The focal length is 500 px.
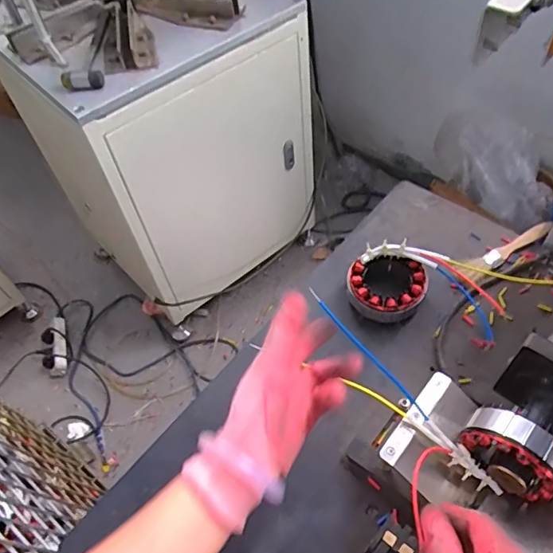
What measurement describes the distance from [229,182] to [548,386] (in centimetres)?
100.1

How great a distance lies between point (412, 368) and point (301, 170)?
0.953 meters

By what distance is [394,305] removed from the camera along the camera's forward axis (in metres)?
0.544

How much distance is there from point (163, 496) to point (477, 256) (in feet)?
1.524

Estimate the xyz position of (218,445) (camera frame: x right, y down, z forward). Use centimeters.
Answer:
(-3.9, 11.5, 33.3)

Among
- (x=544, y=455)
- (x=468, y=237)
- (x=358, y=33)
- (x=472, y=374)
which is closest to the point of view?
(x=544, y=455)

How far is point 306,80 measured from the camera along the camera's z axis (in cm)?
122.8

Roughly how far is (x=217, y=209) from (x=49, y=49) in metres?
0.483

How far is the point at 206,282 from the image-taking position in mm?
1402

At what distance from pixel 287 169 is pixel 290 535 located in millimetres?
1052

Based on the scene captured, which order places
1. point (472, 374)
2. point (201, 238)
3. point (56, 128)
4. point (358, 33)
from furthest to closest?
1. point (358, 33)
2. point (201, 238)
3. point (56, 128)
4. point (472, 374)

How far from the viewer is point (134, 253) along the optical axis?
1485 millimetres

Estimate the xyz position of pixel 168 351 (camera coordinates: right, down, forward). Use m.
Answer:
(-0.319, 0.224, 1.495)

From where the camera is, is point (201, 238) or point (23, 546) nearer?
point (23, 546)

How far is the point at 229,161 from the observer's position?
1249 millimetres

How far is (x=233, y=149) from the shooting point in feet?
4.053

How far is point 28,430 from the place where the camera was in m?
1.110

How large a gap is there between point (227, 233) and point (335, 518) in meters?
0.999

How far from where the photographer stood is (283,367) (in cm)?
34.0

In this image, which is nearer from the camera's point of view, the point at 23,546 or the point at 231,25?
the point at 23,546

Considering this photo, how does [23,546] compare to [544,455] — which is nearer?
[544,455]

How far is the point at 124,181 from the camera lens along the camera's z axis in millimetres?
1071

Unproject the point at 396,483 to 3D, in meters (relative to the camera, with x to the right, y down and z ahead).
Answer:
(0.112, 0.194, 0.452)
